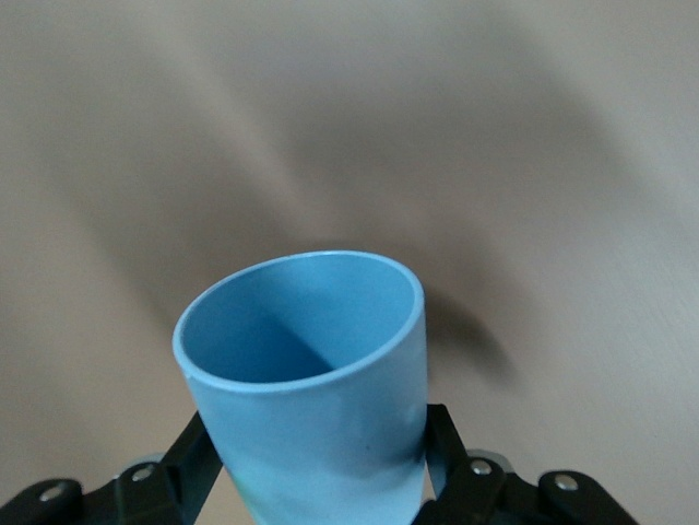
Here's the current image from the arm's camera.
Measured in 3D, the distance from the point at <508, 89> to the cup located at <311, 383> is 12 centimeters.
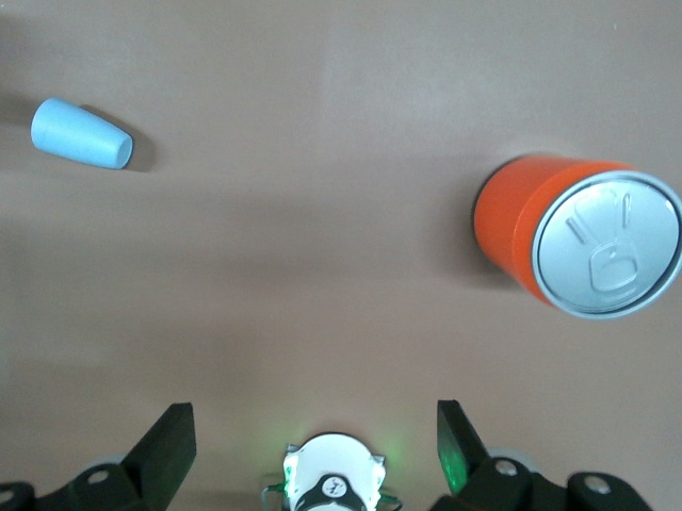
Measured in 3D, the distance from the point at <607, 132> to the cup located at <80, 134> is 74 centimeters.
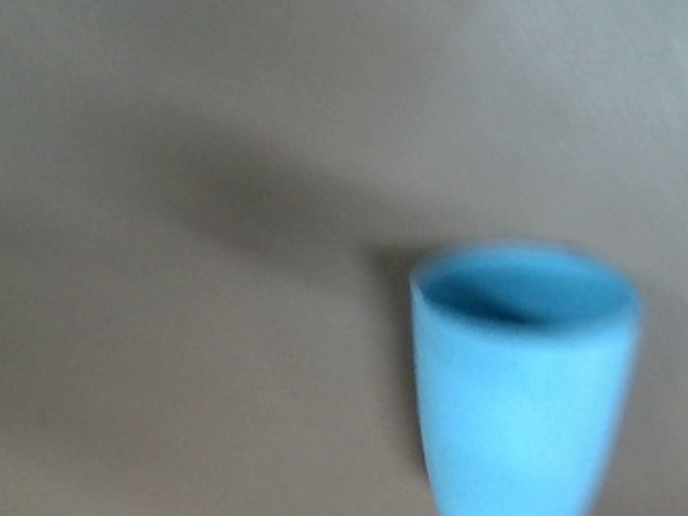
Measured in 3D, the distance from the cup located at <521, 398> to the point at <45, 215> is 20 centimeters.
